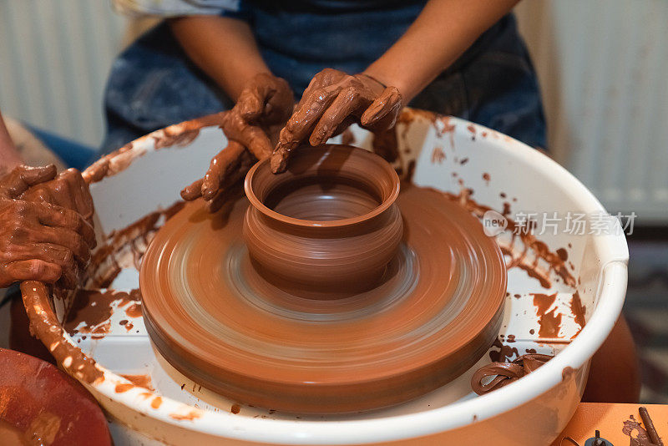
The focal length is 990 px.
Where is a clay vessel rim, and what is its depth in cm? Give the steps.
Location: (317, 222)
Edge pixels: (247, 197), (399, 187)
Apparent size = √((399 - 247)² + (197 - 187)²) = 152 px
Real size ≈ 13.0 cm
Depth = focal length × real size / apparent size = 990 × 13.0 / 152 = 84.7 cm
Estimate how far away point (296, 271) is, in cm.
84.8
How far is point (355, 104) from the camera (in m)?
0.891
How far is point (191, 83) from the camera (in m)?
1.211
